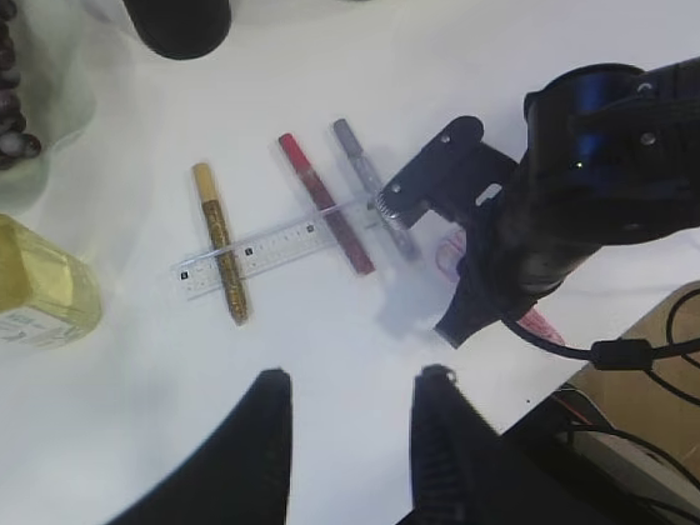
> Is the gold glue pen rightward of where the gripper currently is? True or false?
False.
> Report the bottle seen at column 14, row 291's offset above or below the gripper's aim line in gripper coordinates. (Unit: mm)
67 mm down.
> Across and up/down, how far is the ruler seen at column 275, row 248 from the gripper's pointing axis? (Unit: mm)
56 mm left, 96 mm down.
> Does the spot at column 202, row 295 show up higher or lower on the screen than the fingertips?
Higher.
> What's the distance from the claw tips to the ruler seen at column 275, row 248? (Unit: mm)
359 mm.
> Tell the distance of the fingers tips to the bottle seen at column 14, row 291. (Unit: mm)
274 mm.
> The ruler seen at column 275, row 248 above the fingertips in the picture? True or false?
True.
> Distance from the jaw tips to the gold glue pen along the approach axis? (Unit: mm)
350 mm.
